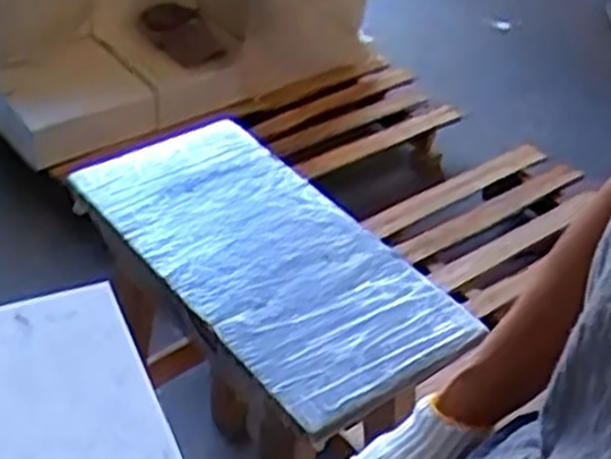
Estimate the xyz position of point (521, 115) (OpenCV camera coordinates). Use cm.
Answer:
(52.9, -28.0, 216.7)

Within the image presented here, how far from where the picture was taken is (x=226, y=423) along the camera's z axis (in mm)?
1605

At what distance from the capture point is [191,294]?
94.3 cm

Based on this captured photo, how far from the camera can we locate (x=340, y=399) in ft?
2.77

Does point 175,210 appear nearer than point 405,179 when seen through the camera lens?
Yes

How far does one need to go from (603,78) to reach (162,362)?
1.50 m

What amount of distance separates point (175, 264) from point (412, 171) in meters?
1.15

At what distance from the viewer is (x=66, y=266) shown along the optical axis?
71.36 inches

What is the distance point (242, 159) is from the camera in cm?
112.5

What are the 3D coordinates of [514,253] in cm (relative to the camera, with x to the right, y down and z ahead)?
(42.0, 4.8, 176.3)

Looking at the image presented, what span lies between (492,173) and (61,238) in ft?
3.11

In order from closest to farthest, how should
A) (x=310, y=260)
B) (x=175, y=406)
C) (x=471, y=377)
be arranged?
(x=471, y=377)
(x=310, y=260)
(x=175, y=406)

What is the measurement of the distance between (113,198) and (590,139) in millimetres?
1405

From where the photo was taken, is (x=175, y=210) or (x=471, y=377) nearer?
(x=471, y=377)

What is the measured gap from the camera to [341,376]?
0.87 meters

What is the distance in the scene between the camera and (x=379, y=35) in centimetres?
222.5

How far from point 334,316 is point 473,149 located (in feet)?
4.11

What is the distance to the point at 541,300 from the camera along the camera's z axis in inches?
21.02

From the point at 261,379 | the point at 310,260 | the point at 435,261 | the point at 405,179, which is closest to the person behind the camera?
the point at 261,379

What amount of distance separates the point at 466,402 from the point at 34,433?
11.55 inches

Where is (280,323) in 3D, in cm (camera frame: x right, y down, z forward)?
(-2.7, 10.0, 92.2)

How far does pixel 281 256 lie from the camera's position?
99.7 centimetres

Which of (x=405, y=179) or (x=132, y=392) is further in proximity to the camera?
(x=405, y=179)
